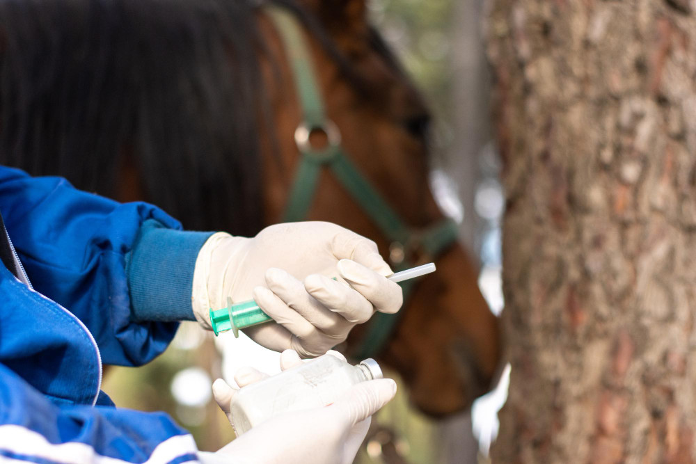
How wide is the white latex glove @ (296, 282), for grasping purposes, in cm? Roughly is fine.
=> 9cm
What's the range from the camera to the teal knit cuff @ (163, 272), in cm? Roughly is fine.
=> 73cm
Not the length, the width: how wide is the syringe @ (258, 317), in cm? Roughly is fine.
=> 2cm
what is distance of the medicine vial @ (298, 389) to the camera
Report lengths in cm. Roughly is fine.
=> 63cm
Which of the medicine vial @ (298, 389) and the syringe @ (258, 317) is the physically bigger object?
=> the syringe
What distance separates the white latex glove @ (296, 282) from the camera, in cm? Roughly is fine.
=> 67cm
What's the minimum gripper opening that fits around the teal knit cuff @ (163, 272), in cm? Roughly is fine.
=> 7cm
